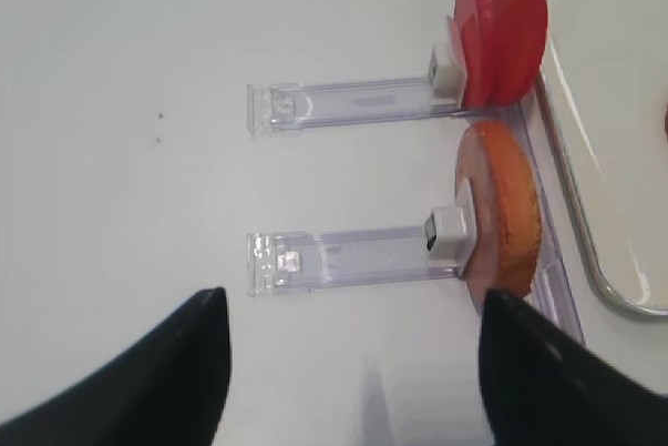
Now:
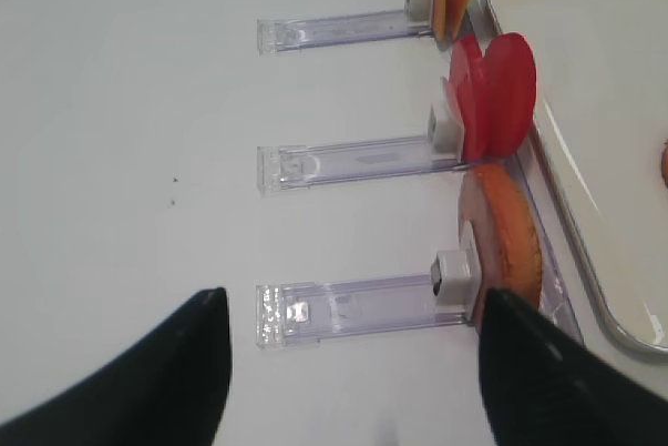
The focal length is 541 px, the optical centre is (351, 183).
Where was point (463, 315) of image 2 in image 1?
[455, 269]
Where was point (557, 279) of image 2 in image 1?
[551, 234]
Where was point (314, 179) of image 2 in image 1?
[306, 121]
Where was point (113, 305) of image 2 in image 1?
[99, 248]
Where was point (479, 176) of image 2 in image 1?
[481, 136]
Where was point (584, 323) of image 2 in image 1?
[574, 279]
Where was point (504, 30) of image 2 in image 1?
out of view
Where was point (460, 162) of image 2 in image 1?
[460, 108]
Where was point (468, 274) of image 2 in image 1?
[463, 232]
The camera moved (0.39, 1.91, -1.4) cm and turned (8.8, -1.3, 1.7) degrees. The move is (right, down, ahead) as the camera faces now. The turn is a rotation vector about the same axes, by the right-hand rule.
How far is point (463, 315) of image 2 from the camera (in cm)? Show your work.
In image 1: (455, 269)
Lens distortion: small
With the camera's turn undone = (455, 269) rotated by (-8.8, 1.3, -1.7) degrees = (476, 354)
Shift in y = 354 - 315 = 39 px
Pixels from centre = 354 - 183 = 171 px
Depth = (focal length * move down - pixels from centre * move ahead) / shift = (541 * 1.91 - 171 * (-1.4)) / 39 = (1033.31 - (-239.4)) / 39 = 1272.71 / 39 = 32.6 cm
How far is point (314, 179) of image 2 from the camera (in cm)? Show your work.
In image 1: (306, 121)
Lens distortion: small
With the camera's turn undone = (306, 121) rotated by (-8.8, 1.3, -1.7) degrees = (318, 206)
Shift in y = 206 - 179 = 27 px
Pixels from centre = 206 - 183 = 23 px
Depth = (focal length * move down - pixels from centre * move ahead) / shift = (541 * 1.91 - 23 * (-1.4)) / 27 = (1033.31 - (-32.2)) / 27 = 1065.51 / 27 = 39.5 cm
